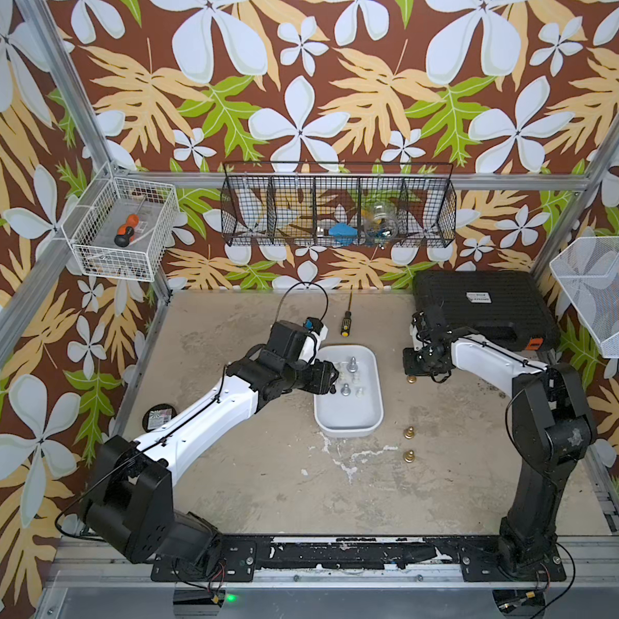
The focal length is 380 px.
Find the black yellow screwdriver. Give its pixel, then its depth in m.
(346, 331), 1.112 m
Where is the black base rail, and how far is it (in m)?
(476, 558), 0.756 m
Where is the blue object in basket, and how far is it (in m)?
(343, 233), 0.975 m
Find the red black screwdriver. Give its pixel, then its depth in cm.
(125, 232), 80.7 cm
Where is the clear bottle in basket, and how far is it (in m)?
(381, 215), 0.932 m
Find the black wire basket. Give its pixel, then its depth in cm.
(294, 204), 99.5 cm
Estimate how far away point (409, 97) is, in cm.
81.8
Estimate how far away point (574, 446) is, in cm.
52.7
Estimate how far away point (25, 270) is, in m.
0.684
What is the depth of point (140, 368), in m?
1.109
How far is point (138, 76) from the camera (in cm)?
79.1
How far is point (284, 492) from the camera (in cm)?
84.5
